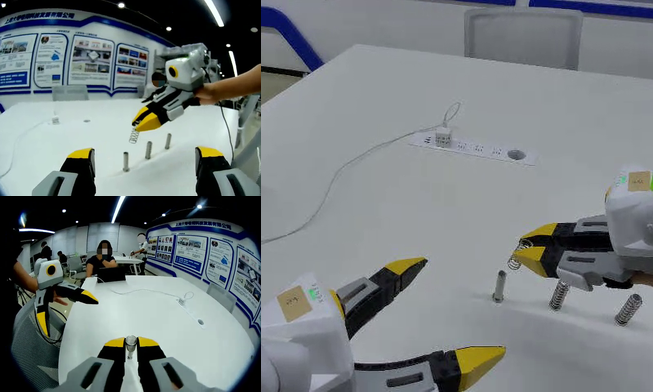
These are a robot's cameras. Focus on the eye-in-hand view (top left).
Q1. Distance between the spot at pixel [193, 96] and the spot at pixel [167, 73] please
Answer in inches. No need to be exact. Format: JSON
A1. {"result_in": 3}

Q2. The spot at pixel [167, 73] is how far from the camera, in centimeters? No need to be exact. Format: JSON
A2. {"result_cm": 23}

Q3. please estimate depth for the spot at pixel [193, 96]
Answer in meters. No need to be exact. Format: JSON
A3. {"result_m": 0.19}

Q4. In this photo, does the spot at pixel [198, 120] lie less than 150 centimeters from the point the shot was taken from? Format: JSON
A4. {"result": true}

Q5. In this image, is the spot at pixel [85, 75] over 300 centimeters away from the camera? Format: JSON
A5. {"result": false}

